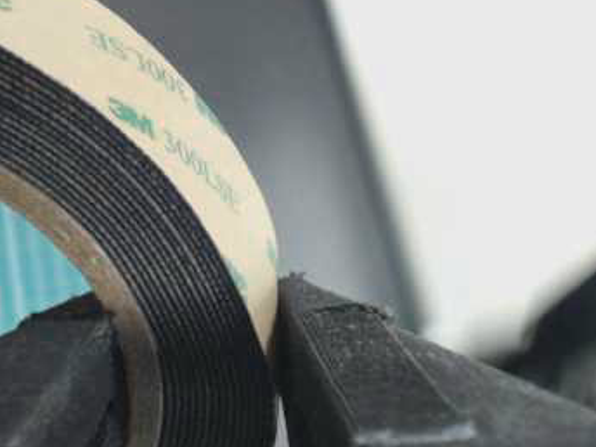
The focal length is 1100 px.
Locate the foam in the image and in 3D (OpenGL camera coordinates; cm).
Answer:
(42, 137), at (-2.7, 0.9, -11.7)

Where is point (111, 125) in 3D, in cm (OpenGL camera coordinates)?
(-2.0, 1.0, -11.7)

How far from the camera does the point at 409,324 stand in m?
0.54

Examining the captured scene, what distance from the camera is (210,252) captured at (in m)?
0.13

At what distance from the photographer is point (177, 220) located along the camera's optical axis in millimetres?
124

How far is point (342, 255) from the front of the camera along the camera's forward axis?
21.50 inches

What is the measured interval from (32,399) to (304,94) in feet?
1.62

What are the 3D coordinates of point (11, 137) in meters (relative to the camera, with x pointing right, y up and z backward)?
(-0.031, 0.009, -0.117)

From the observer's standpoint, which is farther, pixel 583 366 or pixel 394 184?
pixel 394 184

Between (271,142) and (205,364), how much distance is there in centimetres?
43.6

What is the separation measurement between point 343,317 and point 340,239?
0.42 m

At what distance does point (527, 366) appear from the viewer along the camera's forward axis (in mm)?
430

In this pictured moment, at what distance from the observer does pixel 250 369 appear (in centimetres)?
13.6

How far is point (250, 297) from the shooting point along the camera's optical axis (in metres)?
0.13

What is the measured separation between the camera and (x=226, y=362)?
0.14m

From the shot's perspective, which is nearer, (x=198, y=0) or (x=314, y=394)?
(x=314, y=394)

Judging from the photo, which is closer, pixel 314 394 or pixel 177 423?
pixel 314 394
